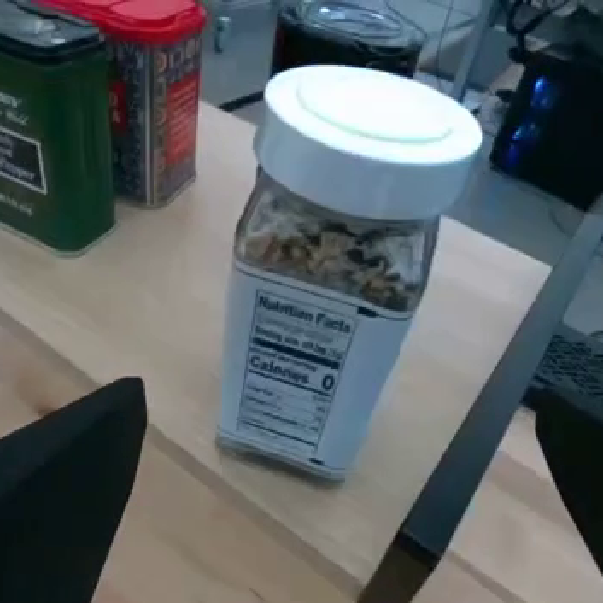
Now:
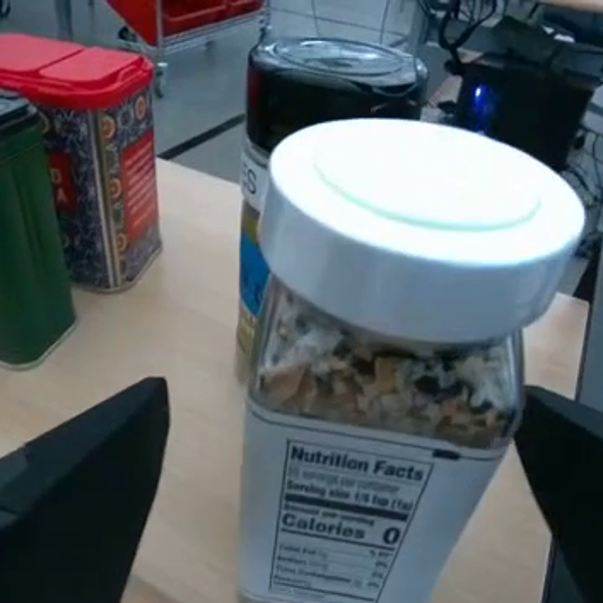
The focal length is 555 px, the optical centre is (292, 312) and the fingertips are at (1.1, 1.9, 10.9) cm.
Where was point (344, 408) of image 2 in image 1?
[298, 268]
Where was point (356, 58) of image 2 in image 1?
[363, 23]
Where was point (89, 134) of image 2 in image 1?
[145, 66]
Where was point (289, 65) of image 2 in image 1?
[308, 22]
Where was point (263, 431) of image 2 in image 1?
[241, 281]
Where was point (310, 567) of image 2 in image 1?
[268, 408]
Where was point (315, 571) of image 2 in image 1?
[272, 412]
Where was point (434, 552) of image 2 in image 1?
[361, 403]
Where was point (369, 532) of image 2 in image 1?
[312, 377]
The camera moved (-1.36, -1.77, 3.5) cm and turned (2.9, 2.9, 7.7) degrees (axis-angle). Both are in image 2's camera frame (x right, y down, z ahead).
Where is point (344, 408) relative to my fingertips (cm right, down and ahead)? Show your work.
Match in image 1: (298, 268)
Lens distortion: small
With the camera's turn undone = (298, 268) rotated by (-2.9, -2.9, -7.7) degrees = (266, 298)
Parallax in y = 298 − 408 = -110 px
Pixels from centre = 298 − 312 = -14 px
Depth = (focal length × move down − pixels from centre × move ahead) / parallax = (555 × (-1.77) − (-14) × 3.5) / (-110) = (-982.35 − (-49)) / (-110) = -933.35 / (-110) = 8.5 cm
Right of the camera = (x − centre x) × depth / focal length = (344 − 292) × 8.5 / 555 = 0.8 cm
Down from the camera = (y − centre y) × depth / focal length = (408 − 312) × 8.5 / 555 = 1.5 cm
Offset = (right, down, depth) − fingertips = (0.8, 1.5, 8.5) − (1.1, 1.9, 10.9) = (-0.3, -0.4, -2.4) cm
Is that point where the fingertips would close? maybe
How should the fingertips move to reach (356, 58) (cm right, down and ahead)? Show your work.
Match in image 1: (363, 23)
Lens distortion: small
With the camera's turn undone = (363, 23) rotated by (-2.9, -2.9, -7.7) degrees = (297, 54)
Parallax in x = 297 − 356 = -59 px
Pixels from centre = 297 − 292 = 5 px
Depth = (focal length × move right − pixels from centre × move ahead) / parallax = (555 × (-1.36) − 5 × 3.5) / (-59) = (-754.8 − 17.5) / (-59) = -772.3 / (-59) = 13.1 cm
Right of the camera = (x − centre x) × depth / focal length = (356 − 292) × 13.1 / 555 = 1.5 cm
Down from the camera = (y − centre y) × depth / focal length = (58 − 312) × 13.1 / 555 = -6.0 cm
Offset = (right, down, depth) − fingertips = (1.5, -6.0, 13.1) − (1.1, 1.9, 10.9) = (0.4, -7.9, 2.2) cm
Is that point where the fingertips would close? no
